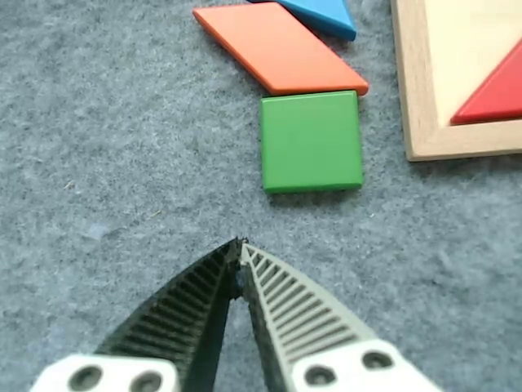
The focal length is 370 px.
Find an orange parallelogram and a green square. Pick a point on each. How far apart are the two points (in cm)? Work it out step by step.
Orange parallelogram: at (280, 47), depth ~ 13.7 cm
Green square: at (311, 141), depth ~ 13.0 cm
Gap in the image plane ~ 3.7 cm
Depth gap = 13.7 - 13.0 = 0.7 cm
Total distance = sqrt(gap in the image plane**2 + depth gap**2) = sqrt(3.7**2 + 0.7**2) = 3.8 cm
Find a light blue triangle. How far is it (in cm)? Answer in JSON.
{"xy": [325, 12], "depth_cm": 13.6}
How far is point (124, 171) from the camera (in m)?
0.151
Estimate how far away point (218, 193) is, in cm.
14.3
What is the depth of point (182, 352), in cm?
8.2
